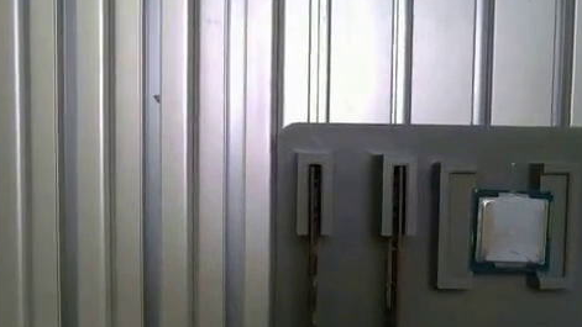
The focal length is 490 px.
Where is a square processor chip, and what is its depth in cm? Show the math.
Location: (512, 217)
Edge pixels: (510, 271), (512, 191)
Size in the image = sqrt((512 - 510)**2 + (271 - 191)**2) = 80 px
Real size ~ 3.6 cm
Distance from the camera = focal length * real size / size in the image = 490 * 3.6 / 80 = 22.1 cm
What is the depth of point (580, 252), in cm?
23.0
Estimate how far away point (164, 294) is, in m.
0.234
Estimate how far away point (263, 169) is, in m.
0.232
